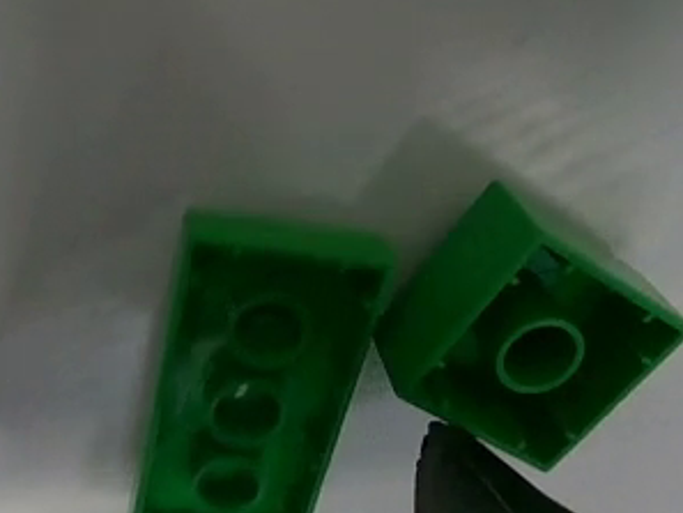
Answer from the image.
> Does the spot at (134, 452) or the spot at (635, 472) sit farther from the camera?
The spot at (635, 472).
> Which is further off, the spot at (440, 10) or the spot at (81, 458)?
The spot at (81, 458).
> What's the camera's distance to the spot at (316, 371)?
146 mm.
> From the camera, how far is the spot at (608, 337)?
145 mm.
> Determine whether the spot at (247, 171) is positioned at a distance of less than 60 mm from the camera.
No.
